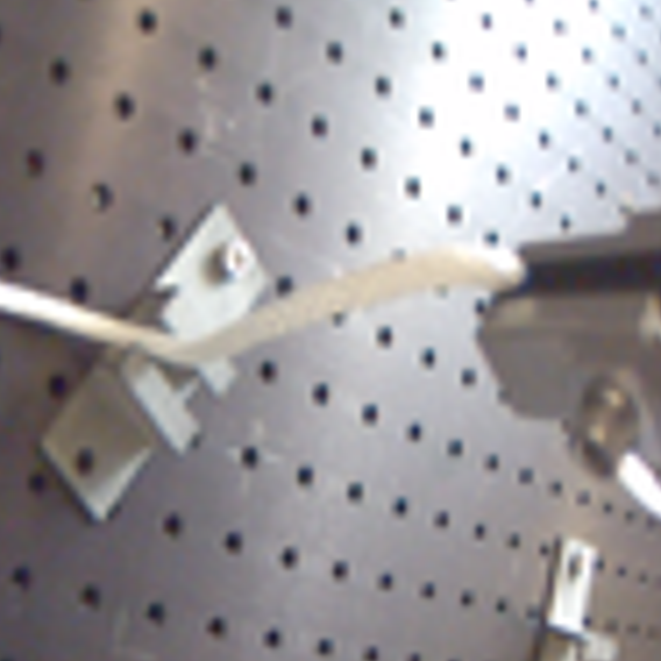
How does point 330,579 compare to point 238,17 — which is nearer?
point 238,17

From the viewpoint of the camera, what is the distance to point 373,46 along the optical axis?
29.3cm

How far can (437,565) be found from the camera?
318 millimetres

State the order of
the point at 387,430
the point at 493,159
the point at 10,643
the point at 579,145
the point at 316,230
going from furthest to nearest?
the point at 579,145, the point at 493,159, the point at 387,430, the point at 316,230, the point at 10,643

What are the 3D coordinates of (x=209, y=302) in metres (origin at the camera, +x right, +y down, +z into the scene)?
(-0.041, -0.007, 0.254)

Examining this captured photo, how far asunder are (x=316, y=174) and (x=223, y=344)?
0.322 feet

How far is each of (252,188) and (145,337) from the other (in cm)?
6.6

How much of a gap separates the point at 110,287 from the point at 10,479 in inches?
2.23

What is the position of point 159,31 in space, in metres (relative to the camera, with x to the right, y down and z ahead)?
(-0.059, -0.077, 0.244)

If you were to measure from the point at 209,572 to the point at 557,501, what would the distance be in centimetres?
19.0

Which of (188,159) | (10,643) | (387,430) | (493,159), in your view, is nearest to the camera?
(10,643)

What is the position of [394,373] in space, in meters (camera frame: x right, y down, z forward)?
(0.026, 0.013, 0.302)

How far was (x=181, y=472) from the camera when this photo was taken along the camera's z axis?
252mm

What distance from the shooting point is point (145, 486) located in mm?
245

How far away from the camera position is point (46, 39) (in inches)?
8.73

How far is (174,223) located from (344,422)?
0.09m

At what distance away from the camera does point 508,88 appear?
33.8 centimetres

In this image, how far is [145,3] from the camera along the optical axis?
0.24 m

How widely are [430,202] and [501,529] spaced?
4.74 inches

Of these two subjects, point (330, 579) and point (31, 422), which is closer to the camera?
point (31, 422)

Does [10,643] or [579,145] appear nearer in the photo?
[10,643]

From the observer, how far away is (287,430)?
0.902ft

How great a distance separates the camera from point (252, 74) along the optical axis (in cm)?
26.4
